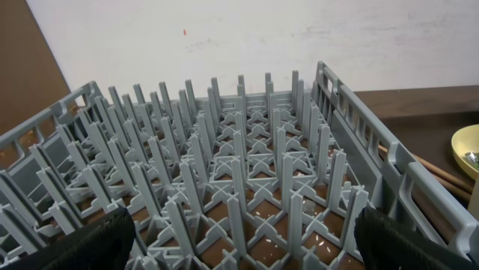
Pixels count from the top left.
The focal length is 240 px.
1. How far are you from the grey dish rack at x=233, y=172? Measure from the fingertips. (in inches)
6.6 in
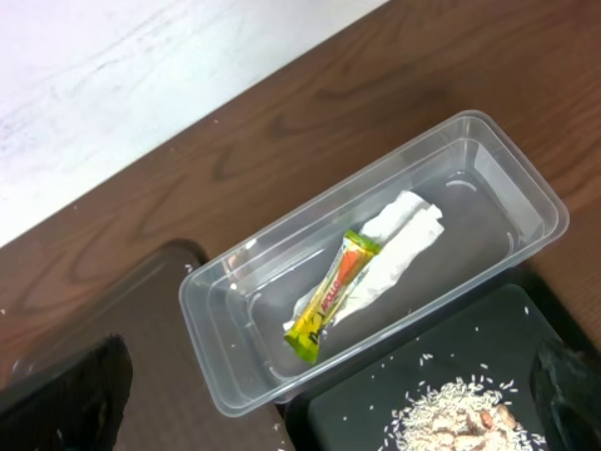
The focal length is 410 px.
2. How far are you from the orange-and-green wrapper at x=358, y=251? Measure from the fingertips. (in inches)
13.0 in
